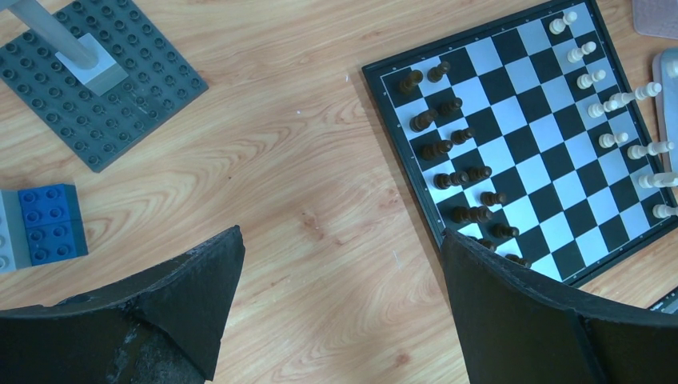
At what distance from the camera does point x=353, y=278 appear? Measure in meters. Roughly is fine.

0.36 m.

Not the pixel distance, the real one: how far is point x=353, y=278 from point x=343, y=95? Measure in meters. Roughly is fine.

0.19 m.

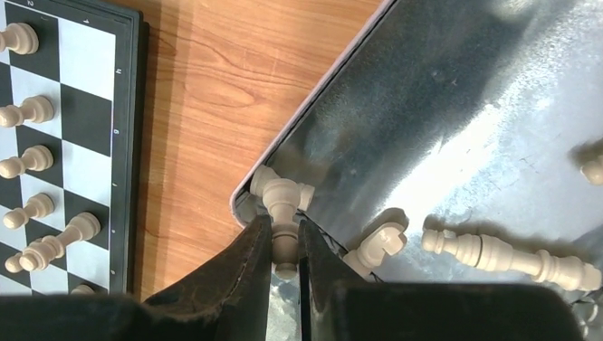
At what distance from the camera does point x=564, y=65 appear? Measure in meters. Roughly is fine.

0.17 m.

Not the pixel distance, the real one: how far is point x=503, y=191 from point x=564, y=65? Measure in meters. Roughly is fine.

0.06 m.

